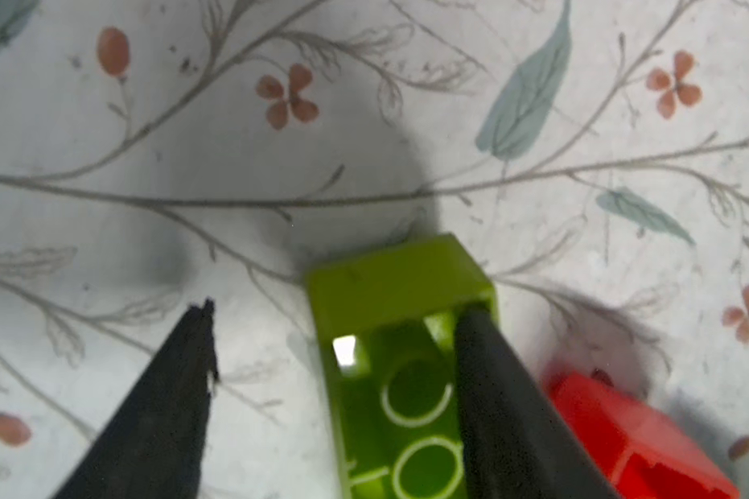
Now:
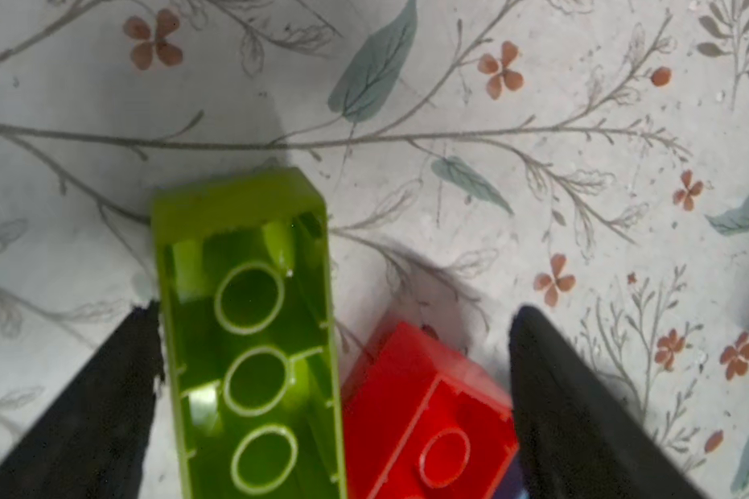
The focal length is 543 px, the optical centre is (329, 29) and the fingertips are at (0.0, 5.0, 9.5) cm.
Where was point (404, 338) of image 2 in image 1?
[579, 395]
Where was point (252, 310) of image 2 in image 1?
[419, 402]
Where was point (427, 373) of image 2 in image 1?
[615, 442]
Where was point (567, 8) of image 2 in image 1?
out of view
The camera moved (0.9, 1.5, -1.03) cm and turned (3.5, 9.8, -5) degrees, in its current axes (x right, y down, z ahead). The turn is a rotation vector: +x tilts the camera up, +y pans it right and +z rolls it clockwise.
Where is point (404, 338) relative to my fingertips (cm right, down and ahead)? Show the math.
Same point in image 1: (579, 395)
Lens distortion: small
Corrected for the turn = (579, 395) rotated by (-3.5, -9.8, 5) degrees = (449, 439)
Parallax in y = 439 − 338 = 101 px
Pixels from centre = 439 − 29 = 410 px
Depth = (focal length × move down − pixels from centre × move ahead) ÷ parallax = (543 × 1.5 − 410 × (-1.03)) ÷ 101 = (814.5 − (-422.3)) ÷ 101 = 1236.8 ÷ 101 = 12.2 cm
Right of the camera ≈ 1.7 cm
Down from the camera ≈ 6.5 cm
Offset = (right, down, depth) − fingertips = (1.7, 6.5, 12.2) − (0.0, 5.0, 9.5) = (1.7, 1.5, 2.7) cm
Between the fingers? no
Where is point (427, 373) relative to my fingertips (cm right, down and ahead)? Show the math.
Same point in image 1: (615, 442)
Lens distortion: small
Corrected for the turn = (615, 442) rotated by (-3.5, -9.8, 5) degrees = (479, 486)
Parallax in y = 486 − 373 = 113 px
Pixels from centre = 486 − 29 = 457 px
Depth = (focal length × move down − pixels from centre × move ahead) ÷ parallax = (543 × 1.5 − 457 × (-1.03)) ÷ 113 = (814.5 − (-470.71)) ÷ 113 = 1285.21 ÷ 113 = 11.4 cm
Right of the camera ≈ 2.0 cm
Down from the camera ≈ 6.8 cm
Offset = (right, down, depth) − fingertips = (2.0, 6.8, 11.4) − (0.0, 5.0, 9.5) = (2.0, 1.8, 1.9) cm
Between the fingers? no
